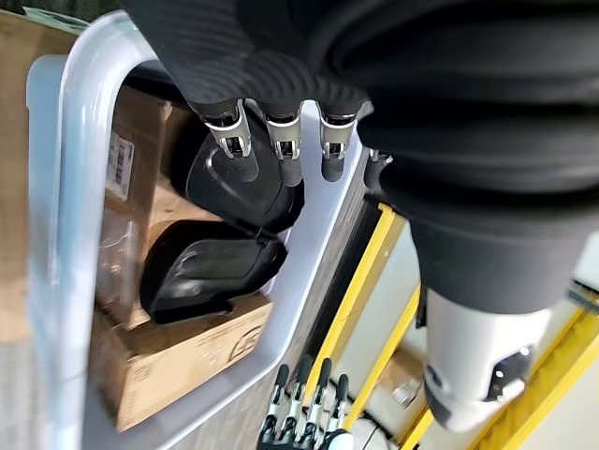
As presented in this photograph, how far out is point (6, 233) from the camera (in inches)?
14.95

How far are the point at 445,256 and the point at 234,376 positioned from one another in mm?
544

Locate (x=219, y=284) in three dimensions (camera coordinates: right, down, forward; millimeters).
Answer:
(-123, 61, 417)

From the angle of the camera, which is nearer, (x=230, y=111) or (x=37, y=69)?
(x=230, y=111)

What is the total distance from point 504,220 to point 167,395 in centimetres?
49.3

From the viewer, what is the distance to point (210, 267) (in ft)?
1.251

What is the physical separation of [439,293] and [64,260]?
23.3 centimetres

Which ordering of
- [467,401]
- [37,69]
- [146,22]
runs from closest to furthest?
1. [146,22]
2. [467,401]
3. [37,69]

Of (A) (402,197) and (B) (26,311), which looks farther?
(B) (26,311)

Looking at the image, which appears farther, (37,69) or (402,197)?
(37,69)

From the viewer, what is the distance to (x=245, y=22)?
60mm

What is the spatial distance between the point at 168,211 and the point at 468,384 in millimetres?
316

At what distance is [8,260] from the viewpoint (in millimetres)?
394

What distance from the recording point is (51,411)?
250 mm

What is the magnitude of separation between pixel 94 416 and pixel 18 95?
1.340 feet

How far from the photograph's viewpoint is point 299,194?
47.0cm

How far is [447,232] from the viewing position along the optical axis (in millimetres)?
60

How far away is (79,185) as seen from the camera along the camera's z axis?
0.186 metres

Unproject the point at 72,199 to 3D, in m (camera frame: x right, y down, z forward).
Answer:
(-0.149, -0.027, 0.187)

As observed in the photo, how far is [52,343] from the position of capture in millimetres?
223

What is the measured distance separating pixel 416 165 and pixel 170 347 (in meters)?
0.407

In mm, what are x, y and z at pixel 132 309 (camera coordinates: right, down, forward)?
(-201, 79, 341)

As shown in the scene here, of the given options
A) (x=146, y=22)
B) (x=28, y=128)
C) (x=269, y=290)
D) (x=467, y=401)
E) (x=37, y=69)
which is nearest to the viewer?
(x=146, y=22)
